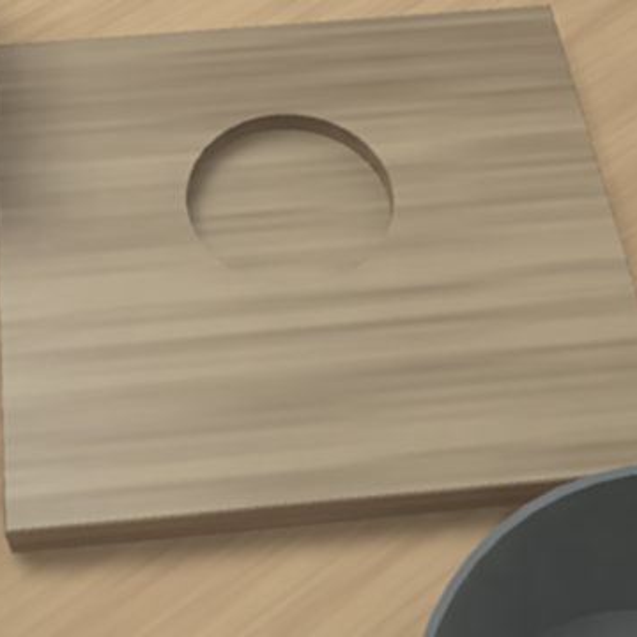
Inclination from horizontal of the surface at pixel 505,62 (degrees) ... 0
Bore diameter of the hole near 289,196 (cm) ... 4.8
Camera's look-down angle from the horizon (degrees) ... 60
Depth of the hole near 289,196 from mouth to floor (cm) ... 0.6
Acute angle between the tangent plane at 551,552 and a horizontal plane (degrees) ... 69
